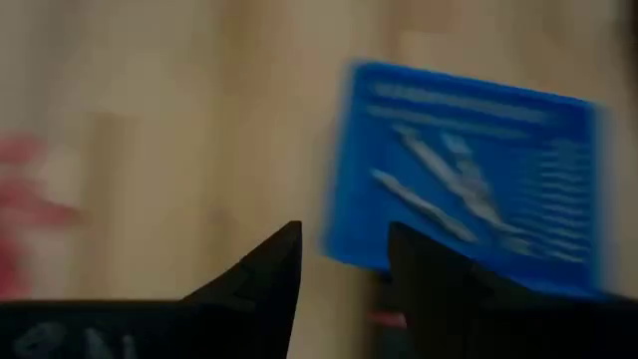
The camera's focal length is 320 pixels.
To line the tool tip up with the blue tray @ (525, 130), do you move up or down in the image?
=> Go up to aim at the blue tray.
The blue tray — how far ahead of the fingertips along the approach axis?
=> About 12.2 cm, forward only.
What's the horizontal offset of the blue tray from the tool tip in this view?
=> Something like 12.9 cm to the right.
